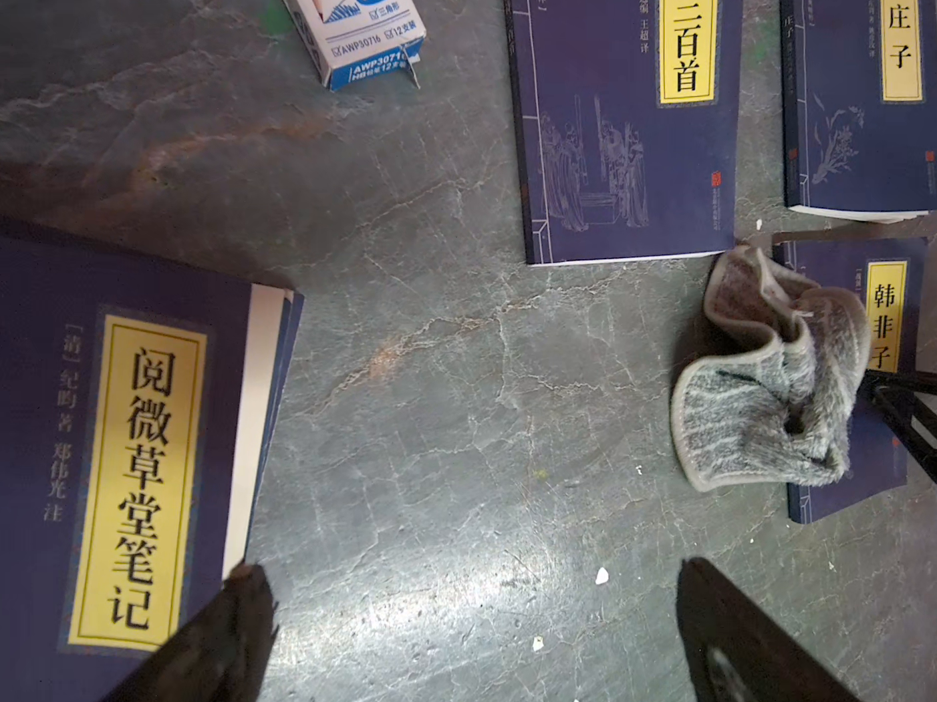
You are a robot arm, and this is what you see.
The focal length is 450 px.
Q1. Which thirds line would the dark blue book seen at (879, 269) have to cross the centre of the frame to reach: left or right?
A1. Left.

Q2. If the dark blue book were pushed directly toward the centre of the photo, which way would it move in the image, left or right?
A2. Left.

